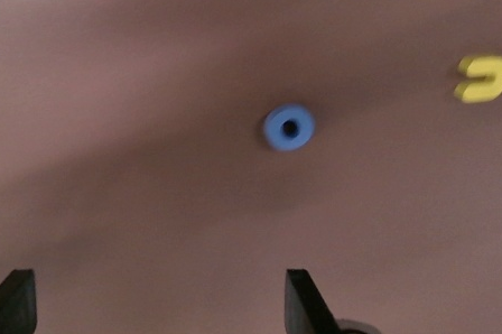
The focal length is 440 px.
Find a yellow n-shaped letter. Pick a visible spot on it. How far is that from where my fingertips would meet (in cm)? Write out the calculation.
Where the fingertips would meet: pixel (161, 278), depth ~ 16.4 cm
Yellow n-shaped letter: pixel (490, 71), depth ~ 22.8 cm
Ahead = object depth - fingertip depth = 22.8 - 16.4 = 6.4 cm
Right of the fingertips ~ 17.0 cm
Down from the fingertips ~ -8.5 cm
Total distance = sqrt(ahead**2 + right**2 + down**2) = sqrt(6.4**2 + 17.0**2 + (-8.5)**2) = 20.1 cm
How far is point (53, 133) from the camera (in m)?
0.231
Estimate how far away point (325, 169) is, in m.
0.251
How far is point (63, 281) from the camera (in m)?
0.267
